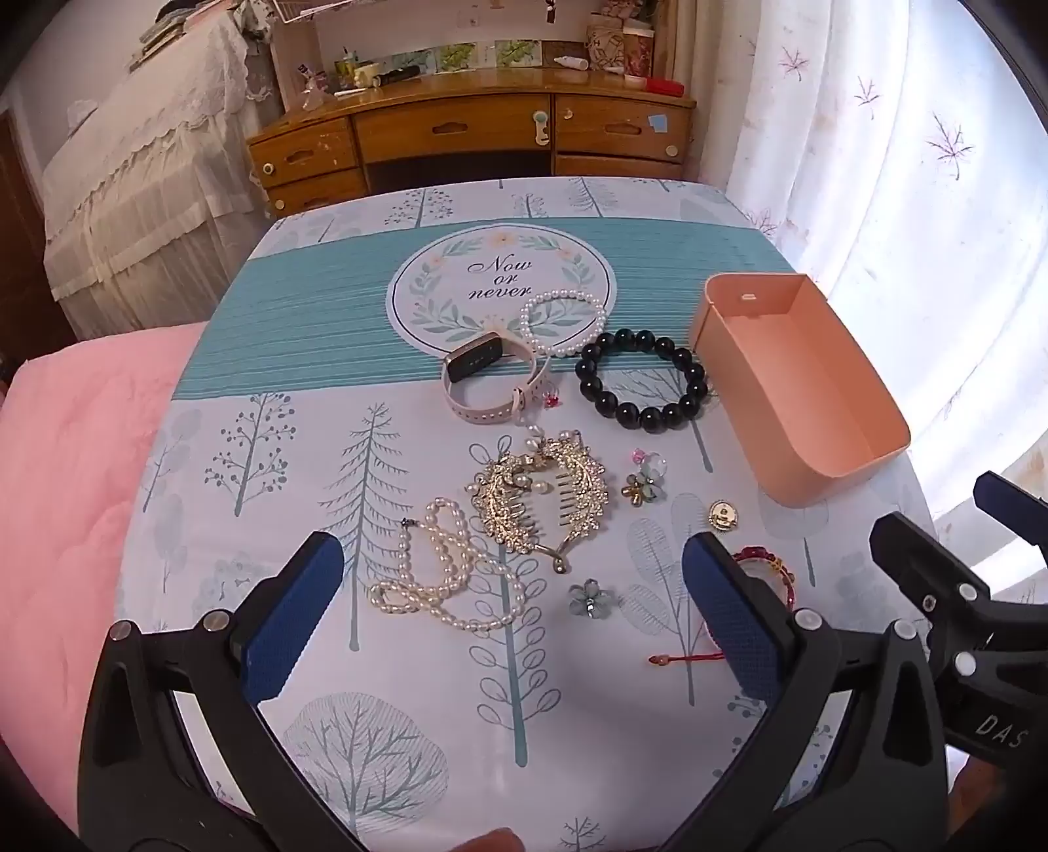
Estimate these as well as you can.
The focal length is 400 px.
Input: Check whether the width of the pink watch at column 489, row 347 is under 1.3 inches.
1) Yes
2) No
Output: 2) No
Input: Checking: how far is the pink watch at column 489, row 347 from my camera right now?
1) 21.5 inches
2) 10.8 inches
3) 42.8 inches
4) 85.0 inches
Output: 2) 10.8 inches
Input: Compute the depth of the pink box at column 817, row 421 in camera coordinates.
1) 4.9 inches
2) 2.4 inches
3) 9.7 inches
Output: 3) 9.7 inches
